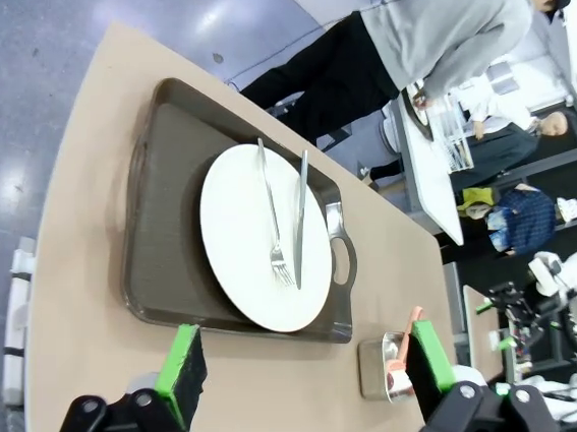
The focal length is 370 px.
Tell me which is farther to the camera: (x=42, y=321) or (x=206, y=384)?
(x=206, y=384)

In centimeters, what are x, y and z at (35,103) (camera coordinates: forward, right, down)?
(104.3, -89.2, -40.4)

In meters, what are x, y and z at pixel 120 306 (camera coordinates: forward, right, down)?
(0.316, -0.159, 0.084)

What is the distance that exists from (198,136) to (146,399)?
0.402 metres

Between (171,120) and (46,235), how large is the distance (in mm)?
212

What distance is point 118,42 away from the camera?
39.8cm

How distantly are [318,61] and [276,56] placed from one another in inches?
52.80

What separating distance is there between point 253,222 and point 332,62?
88.2 centimetres

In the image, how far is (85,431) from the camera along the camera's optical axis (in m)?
0.076

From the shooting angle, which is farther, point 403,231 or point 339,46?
point 339,46

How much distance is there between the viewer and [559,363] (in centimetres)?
340.8

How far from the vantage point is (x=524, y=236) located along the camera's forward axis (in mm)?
2771

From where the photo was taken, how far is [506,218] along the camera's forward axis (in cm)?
291.4

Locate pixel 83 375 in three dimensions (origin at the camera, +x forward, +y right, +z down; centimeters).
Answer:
(26.4, -17.8, 13.6)

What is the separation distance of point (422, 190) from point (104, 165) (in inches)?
45.85

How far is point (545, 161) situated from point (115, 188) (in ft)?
16.931

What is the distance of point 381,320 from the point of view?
71.8 cm

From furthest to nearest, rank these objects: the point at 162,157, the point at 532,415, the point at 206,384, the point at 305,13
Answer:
the point at 305,13 → the point at 162,157 → the point at 206,384 → the point at 532,415

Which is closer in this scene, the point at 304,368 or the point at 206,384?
the point at 206,384

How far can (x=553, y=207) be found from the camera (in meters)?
2.674

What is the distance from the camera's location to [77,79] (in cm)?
119.8

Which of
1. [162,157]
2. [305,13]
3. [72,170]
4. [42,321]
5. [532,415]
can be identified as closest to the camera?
[532,415]

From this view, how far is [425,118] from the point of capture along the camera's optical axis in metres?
1.594
